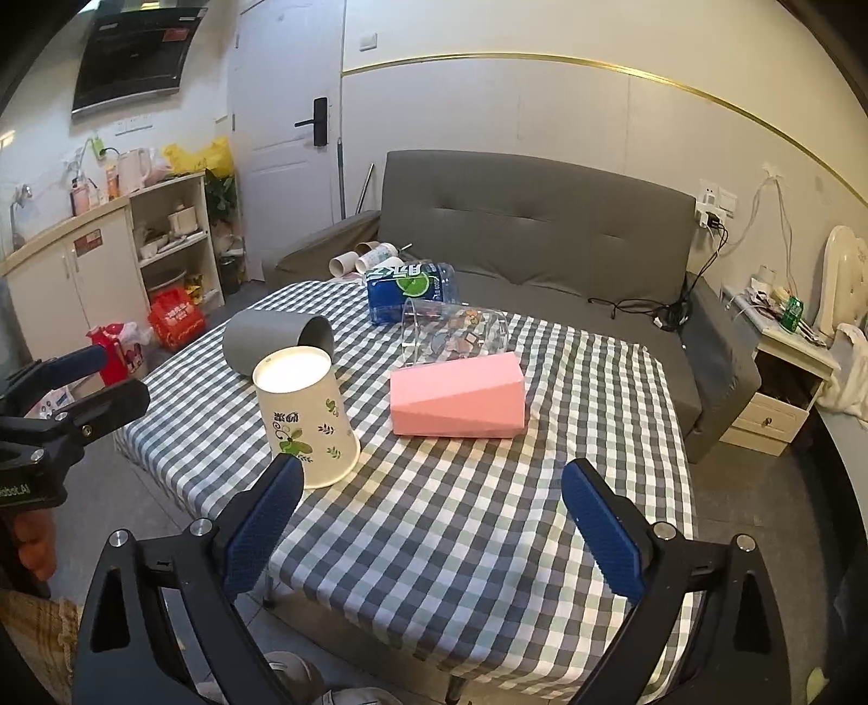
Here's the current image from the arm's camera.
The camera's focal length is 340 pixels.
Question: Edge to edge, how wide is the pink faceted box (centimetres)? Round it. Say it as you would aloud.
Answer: Six centimetres

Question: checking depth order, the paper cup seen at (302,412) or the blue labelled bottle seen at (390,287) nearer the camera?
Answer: The paper cup

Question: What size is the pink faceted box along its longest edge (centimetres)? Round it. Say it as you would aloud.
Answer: Nine centimetres

